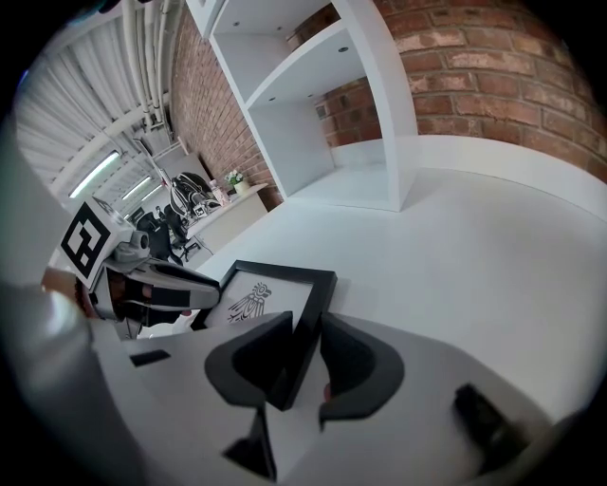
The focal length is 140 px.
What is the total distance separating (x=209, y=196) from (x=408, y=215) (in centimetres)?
133.2

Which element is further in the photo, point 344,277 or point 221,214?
point 221,214

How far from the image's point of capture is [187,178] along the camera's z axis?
3.064ft

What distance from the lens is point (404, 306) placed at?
100 millimetres

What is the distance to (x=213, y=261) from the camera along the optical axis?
0.920ft

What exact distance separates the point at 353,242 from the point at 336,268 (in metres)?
0.045

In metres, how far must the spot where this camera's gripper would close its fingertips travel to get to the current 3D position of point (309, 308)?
0.015

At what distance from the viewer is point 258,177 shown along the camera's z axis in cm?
102.1

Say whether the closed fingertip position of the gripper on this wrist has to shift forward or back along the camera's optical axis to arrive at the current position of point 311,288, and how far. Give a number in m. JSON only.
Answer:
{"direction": "forward", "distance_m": 0.021}

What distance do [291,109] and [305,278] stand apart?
0.421m

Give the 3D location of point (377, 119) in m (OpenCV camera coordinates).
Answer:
(0.218, -0.366, 0.330)

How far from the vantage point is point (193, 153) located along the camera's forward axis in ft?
5.065

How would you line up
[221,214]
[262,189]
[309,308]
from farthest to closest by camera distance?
[262,189], [221,214], [309,308]

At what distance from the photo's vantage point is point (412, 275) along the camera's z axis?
0.116 m

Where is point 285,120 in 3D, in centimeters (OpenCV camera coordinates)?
(-5.1, -30.6, 30.1)

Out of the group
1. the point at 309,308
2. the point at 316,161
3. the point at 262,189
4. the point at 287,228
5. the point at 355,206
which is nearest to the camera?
the point at 309,308

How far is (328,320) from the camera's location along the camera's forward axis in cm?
9.1

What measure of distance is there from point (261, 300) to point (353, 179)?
30.8 centimetres

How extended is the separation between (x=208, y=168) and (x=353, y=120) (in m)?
2.154

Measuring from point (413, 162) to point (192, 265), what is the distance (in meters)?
3.188

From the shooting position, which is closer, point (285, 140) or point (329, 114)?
point (285, 140)

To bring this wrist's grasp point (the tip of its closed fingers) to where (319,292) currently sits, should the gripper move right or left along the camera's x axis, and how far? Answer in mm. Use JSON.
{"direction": "right", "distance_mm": 19}

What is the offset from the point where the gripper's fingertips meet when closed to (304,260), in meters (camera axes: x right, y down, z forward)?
(0.007, -0.026, 0.080)

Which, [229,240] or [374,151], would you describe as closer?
[374,151]

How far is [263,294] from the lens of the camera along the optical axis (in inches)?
5.55

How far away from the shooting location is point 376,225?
0.618 ft

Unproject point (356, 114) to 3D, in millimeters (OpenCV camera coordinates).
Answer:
(164, -402, 358)
